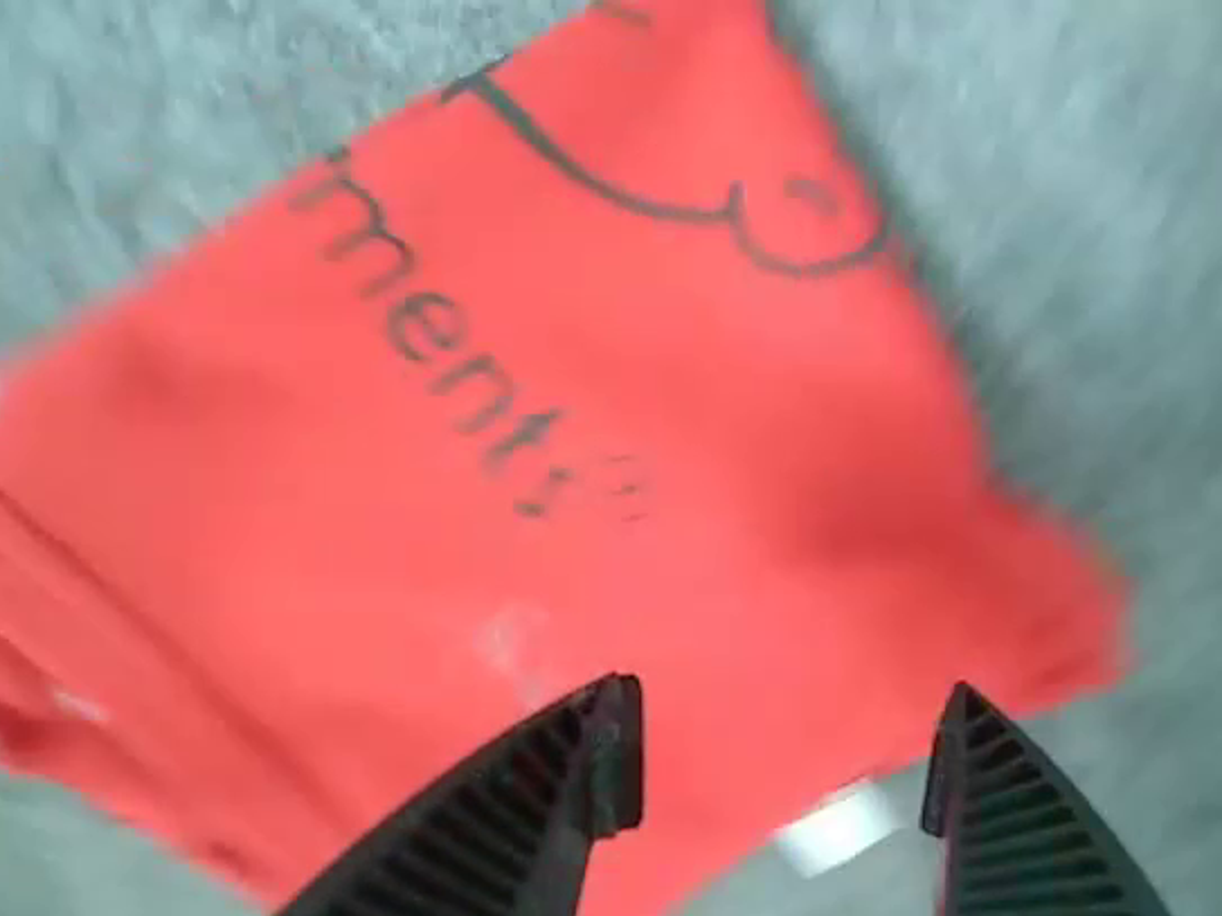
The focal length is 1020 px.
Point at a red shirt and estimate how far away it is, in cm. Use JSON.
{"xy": [536, 340], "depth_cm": 19.7}
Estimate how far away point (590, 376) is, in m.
0.199
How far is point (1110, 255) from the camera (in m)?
0.195
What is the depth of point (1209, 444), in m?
0.202
